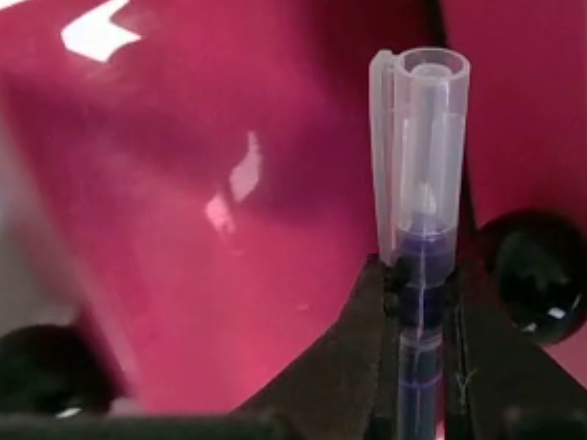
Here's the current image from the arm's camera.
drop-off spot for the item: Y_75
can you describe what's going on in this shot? a pen with a clear cap is held at the dark gripper near the bottom of the view. behind it are shiny pinkish-red surfaces with bright reflections, and there are glossy black rounded things at the left and right.
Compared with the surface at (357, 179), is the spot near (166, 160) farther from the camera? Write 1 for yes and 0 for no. 0
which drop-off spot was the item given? the item's drop-off spot is Y_75.
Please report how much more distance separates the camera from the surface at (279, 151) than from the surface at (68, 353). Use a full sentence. Behind the surface at (68, 353), at a greater camera distance, sits the surface at (279, 151), by 4.3 centimeters.
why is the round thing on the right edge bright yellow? it isn't yellow, it's glossy black.
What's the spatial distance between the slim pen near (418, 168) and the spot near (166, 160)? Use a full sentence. Between the slim pen near (418, 168) and the spot near (166, 160), the distance is 10.6 centimeters.
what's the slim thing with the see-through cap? a pen
